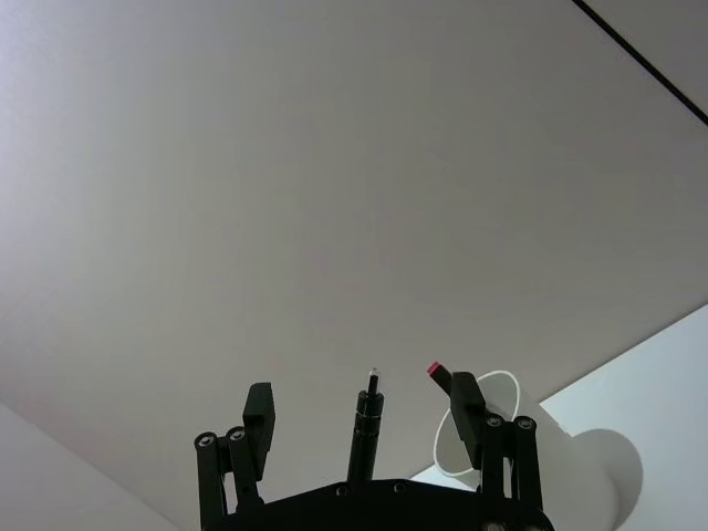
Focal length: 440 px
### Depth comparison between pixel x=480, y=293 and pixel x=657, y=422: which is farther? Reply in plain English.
My answer is pixel x=480, y=293.

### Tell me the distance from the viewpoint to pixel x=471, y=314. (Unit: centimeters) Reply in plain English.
44.1 centimeters from the camera.

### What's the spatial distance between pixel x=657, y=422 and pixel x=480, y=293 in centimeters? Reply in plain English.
Close to 17.2 centimeters.

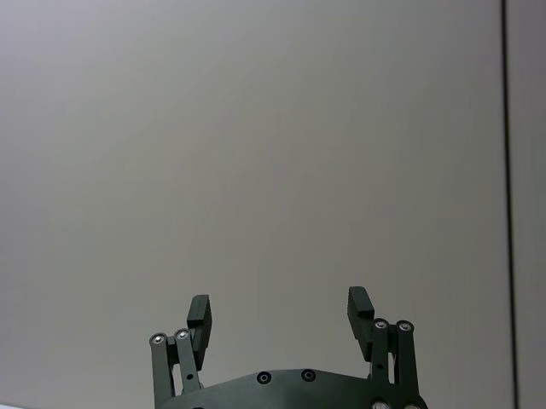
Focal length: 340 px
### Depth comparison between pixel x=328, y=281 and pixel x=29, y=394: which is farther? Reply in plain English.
My answer is pixel x=29, y=394.

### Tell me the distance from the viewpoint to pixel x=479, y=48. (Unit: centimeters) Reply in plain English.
28.5 centimeters from the camera.

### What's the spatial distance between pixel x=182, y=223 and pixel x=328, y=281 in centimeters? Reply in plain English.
Close to 18.6 centimeters.

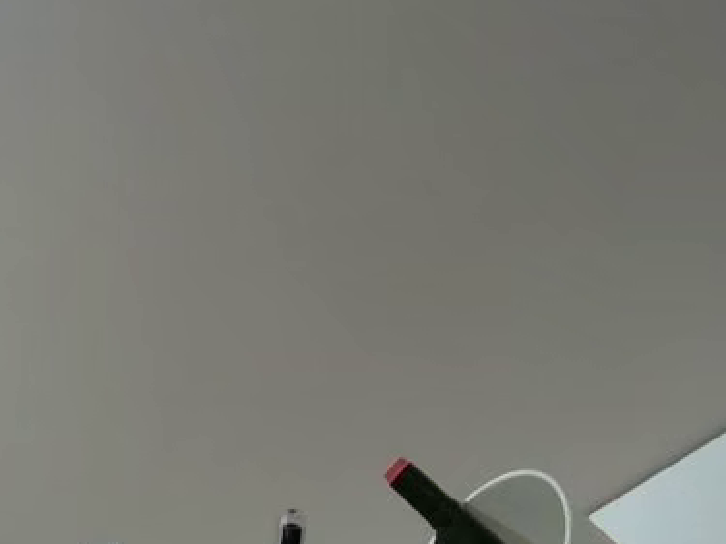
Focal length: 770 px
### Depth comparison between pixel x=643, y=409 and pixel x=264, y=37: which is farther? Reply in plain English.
My answer is pixel x=643, y=409.

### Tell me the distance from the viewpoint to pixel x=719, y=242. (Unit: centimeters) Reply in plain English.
37.0 centimeters from the camera.

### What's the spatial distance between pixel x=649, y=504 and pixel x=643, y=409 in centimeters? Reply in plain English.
Close to 5.1 centimeters.

